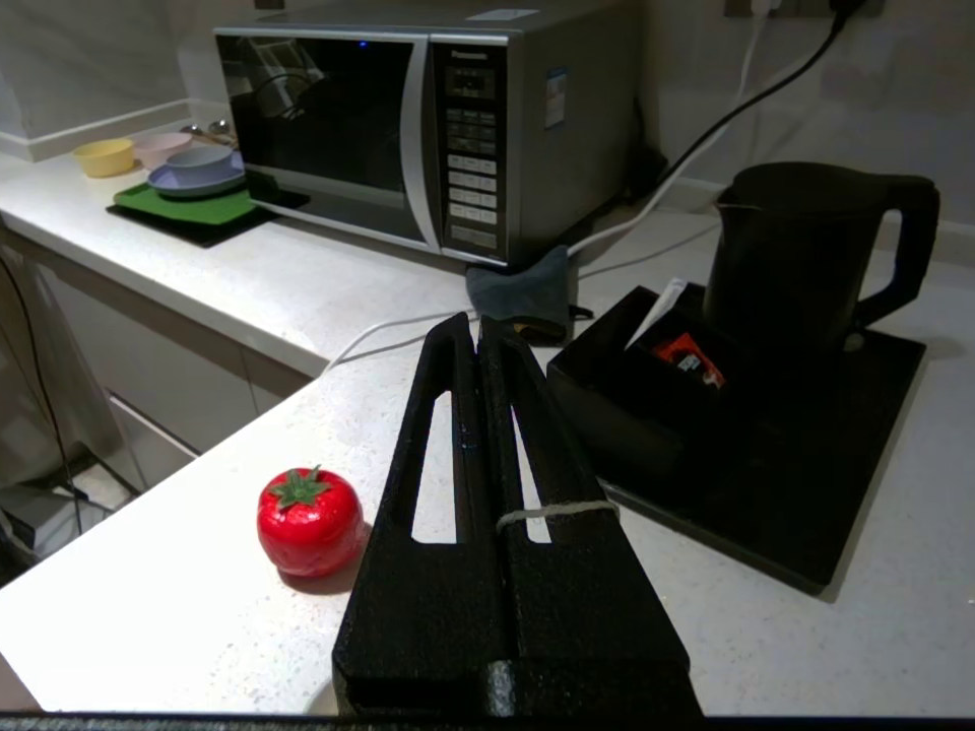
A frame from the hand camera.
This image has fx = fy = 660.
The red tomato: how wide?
0.074 metres.
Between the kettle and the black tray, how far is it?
0.199 metres.
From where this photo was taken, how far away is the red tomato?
0.448 metres.
